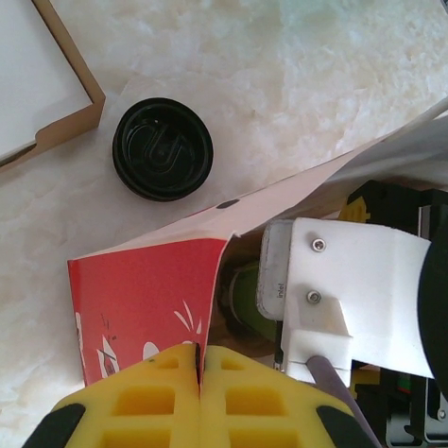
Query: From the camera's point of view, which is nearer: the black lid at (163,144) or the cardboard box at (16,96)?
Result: The cardboard box, by the look of it.
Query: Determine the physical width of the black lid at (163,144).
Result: It measures about 9.0 centimetres.
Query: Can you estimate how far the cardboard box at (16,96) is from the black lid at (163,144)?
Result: About 12.5 centimetres.
